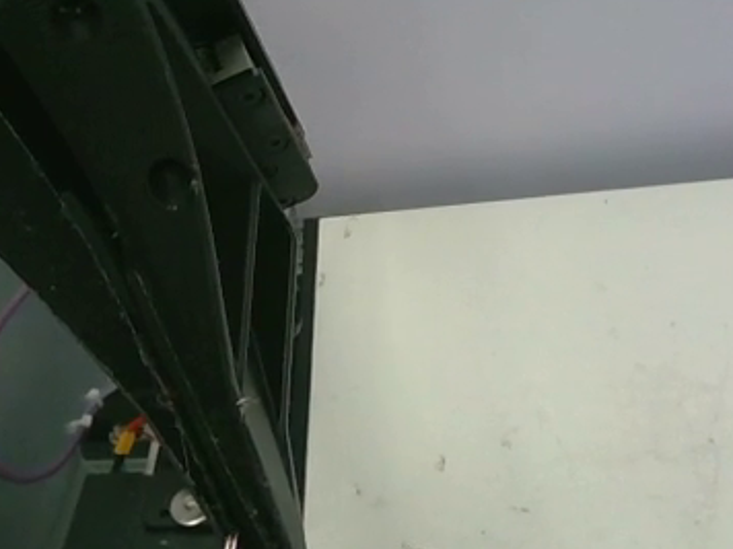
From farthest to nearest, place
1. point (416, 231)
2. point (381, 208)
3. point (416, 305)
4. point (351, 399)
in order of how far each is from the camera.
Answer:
point (381, 208)
point (416, 231)
point (416, 305)
point (351, 399)

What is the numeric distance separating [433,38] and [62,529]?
51.0 centimetres

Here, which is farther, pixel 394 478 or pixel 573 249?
pixel 573 249

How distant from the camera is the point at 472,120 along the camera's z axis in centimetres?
79.3

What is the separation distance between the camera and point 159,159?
0.428 feet

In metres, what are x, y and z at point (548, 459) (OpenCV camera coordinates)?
(0.119, 0.121, 0.562)

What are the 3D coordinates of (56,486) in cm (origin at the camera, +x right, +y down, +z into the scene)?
(-22.6, 15.5, 58.0)

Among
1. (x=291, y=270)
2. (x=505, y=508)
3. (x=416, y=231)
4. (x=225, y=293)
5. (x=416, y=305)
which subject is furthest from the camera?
(x=416, y=231)

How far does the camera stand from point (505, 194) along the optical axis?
0.85 m

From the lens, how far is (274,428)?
16.3 centimetres

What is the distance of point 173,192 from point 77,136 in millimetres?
19

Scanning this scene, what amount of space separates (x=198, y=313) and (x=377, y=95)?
2.154ft

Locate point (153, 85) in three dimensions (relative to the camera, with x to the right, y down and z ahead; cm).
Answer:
(-3.4, -3.0, 12.4)

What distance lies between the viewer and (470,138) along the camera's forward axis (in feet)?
2.64

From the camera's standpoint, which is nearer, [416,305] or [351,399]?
[351,399]

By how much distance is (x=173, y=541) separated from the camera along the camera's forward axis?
53.6 centimetres

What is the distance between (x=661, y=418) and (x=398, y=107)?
36.7 cm

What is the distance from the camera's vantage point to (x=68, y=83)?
0.393 ft

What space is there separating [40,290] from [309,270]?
60.6 centimetres

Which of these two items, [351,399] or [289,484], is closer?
[289,484]

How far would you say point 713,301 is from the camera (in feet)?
2.18

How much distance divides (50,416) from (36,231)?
551mm

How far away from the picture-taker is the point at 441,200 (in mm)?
851
